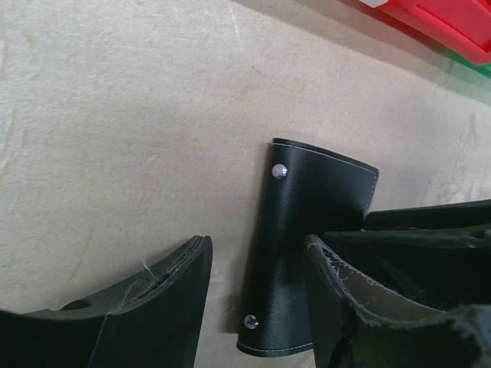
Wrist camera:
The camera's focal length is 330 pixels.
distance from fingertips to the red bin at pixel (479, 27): 7.6 inches
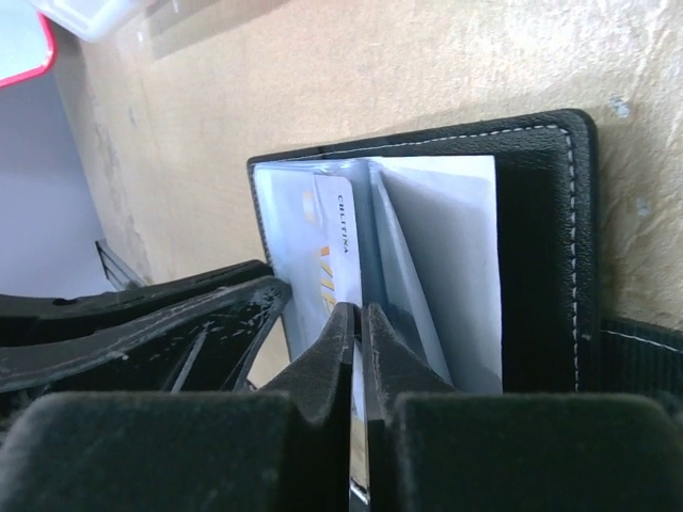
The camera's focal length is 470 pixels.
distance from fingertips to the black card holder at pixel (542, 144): 3.1 inches
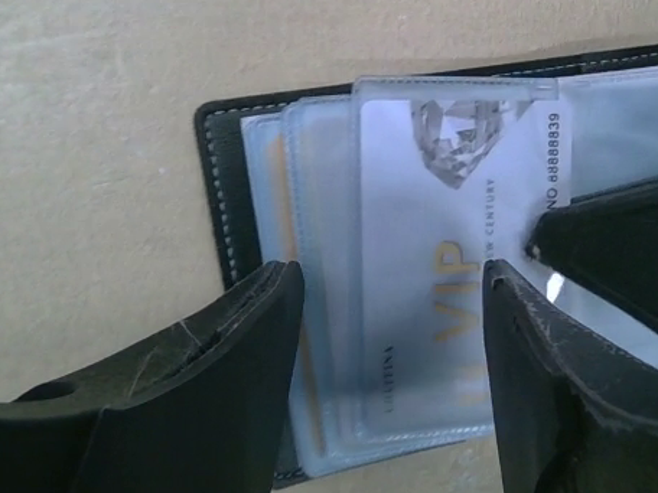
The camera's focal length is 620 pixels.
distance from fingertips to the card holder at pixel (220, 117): 2.3 inches
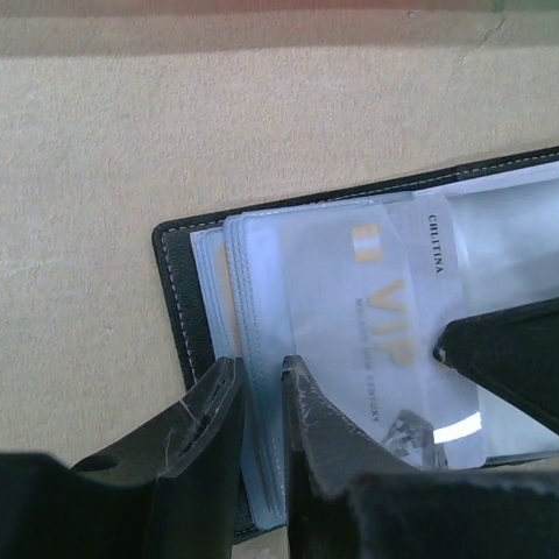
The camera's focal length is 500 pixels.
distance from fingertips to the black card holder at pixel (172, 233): 2.0 inches
